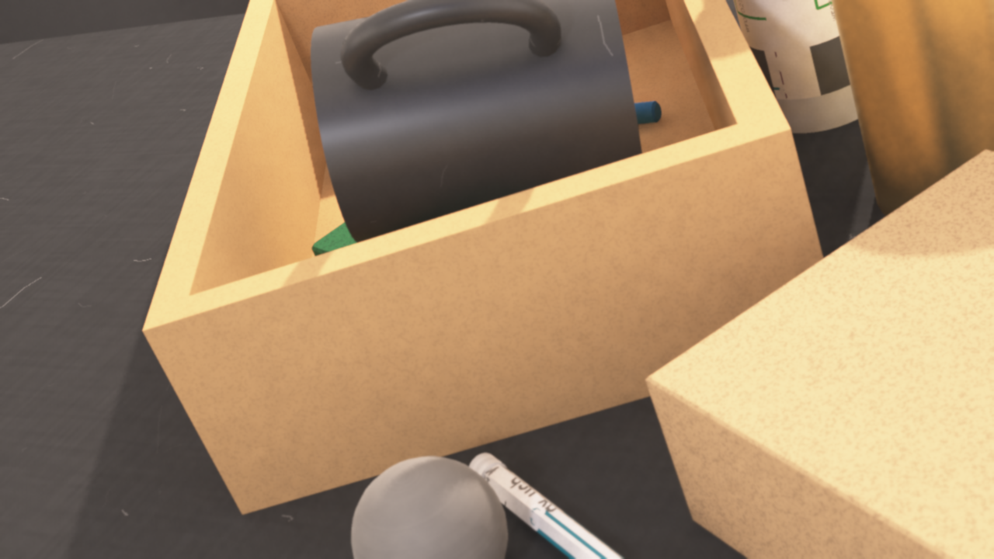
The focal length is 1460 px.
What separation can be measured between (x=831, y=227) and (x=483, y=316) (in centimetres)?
13.9

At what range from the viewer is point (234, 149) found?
0.546 meters

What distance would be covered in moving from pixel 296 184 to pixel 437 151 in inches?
6.51

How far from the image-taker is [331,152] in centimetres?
47.0

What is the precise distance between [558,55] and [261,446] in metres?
0.155

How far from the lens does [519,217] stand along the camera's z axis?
1.394 ft

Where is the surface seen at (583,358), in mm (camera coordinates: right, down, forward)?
(27, 24, 450)

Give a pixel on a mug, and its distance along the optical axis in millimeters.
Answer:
(467, 104), 465 millimeters

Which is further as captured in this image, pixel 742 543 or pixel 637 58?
pixel 637 58

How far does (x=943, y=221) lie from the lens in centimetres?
39.4

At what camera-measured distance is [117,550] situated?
48.2cm

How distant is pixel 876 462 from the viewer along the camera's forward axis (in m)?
0.323

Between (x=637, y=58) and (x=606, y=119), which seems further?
(x=637, y=58)

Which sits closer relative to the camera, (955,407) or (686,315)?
(955,407)

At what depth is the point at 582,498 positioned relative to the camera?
0.427 m

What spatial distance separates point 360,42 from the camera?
443 mm

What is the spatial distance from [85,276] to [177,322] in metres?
0.256

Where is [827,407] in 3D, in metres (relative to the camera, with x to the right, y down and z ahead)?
(0.078, 0.030, 0.344)
